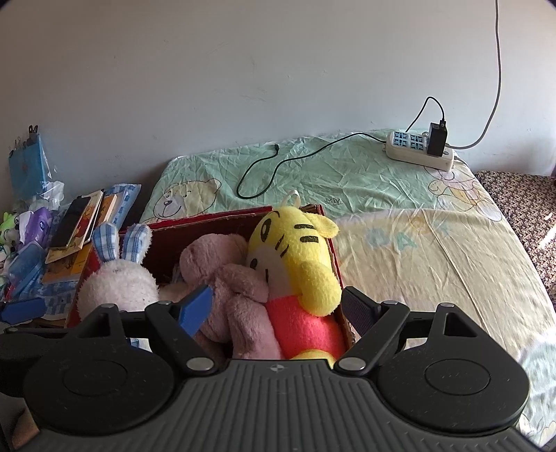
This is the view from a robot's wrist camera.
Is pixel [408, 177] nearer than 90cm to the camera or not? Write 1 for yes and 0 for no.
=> 1
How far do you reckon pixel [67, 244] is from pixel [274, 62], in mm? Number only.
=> 622
